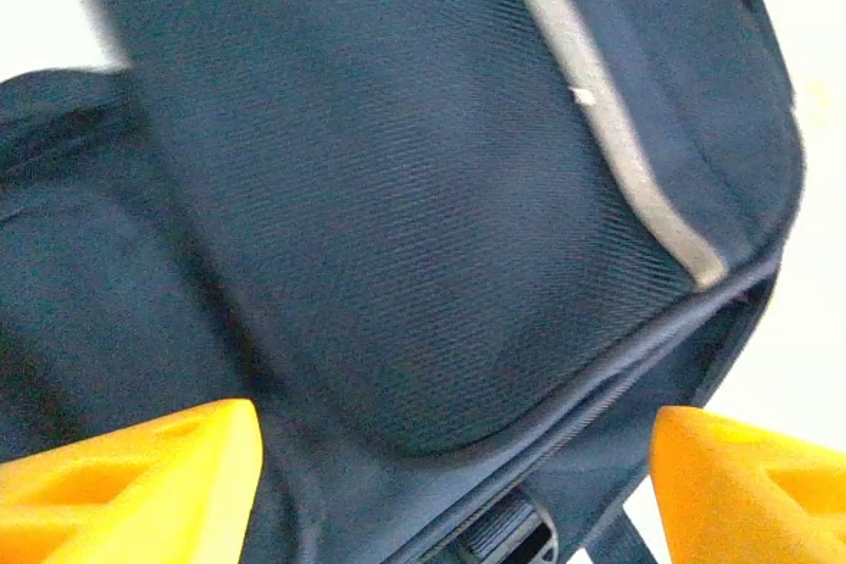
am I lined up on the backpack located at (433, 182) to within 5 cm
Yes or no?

yes

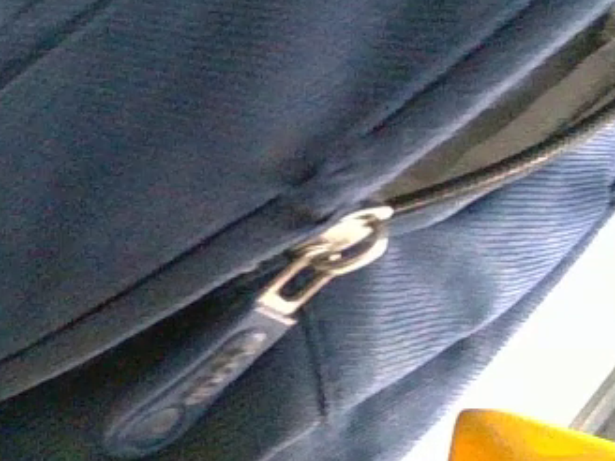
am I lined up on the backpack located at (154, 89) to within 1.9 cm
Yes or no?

no

